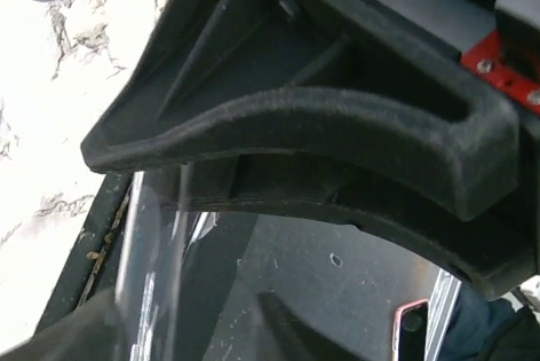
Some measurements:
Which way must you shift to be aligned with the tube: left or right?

left

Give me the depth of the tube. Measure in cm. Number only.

12.7

